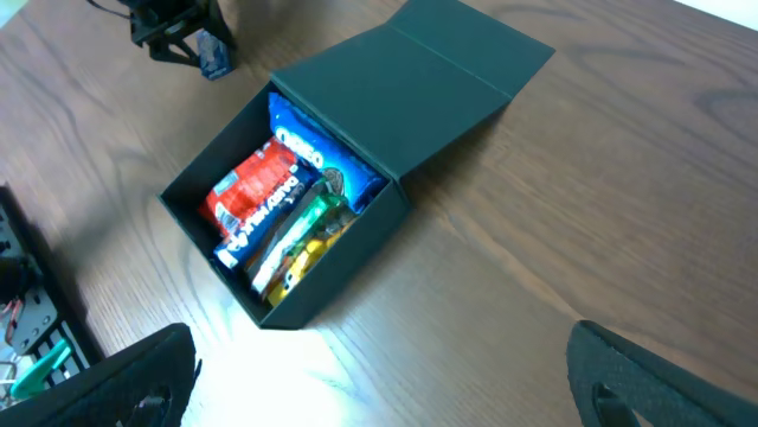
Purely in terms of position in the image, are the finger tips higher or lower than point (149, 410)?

Higher.

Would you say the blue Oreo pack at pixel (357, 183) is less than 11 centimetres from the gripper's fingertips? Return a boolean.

False

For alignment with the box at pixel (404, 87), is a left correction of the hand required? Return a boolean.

False

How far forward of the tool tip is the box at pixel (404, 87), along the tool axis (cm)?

Around 37.1 centimetres.

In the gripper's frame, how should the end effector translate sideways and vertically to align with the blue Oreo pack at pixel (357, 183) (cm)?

Left 1.9 centimetres and down 5.3 centimetres.

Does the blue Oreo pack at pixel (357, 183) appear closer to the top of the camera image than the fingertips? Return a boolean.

True.

